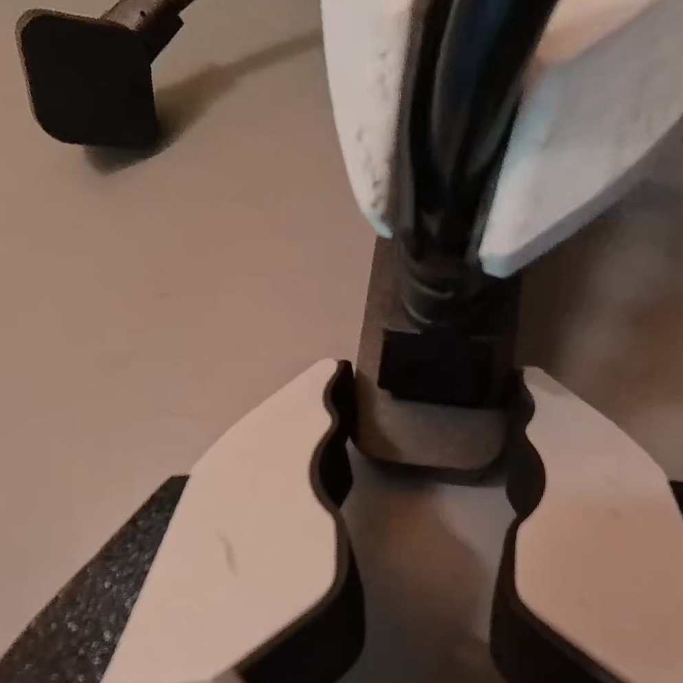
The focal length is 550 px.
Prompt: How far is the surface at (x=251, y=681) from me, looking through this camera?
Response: Approx. 6.0 centimeters

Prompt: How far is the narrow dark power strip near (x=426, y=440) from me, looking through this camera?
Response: Approx. 12.7 centimeters

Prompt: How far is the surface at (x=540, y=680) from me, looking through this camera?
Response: Approx. 6.3 centimeters

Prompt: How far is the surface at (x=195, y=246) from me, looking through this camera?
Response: Approx. 19.3 centimeters

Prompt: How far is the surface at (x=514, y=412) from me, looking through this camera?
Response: Approx. 11.5 centimeters

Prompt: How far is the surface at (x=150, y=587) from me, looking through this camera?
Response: Approx. 7.4 centimeters

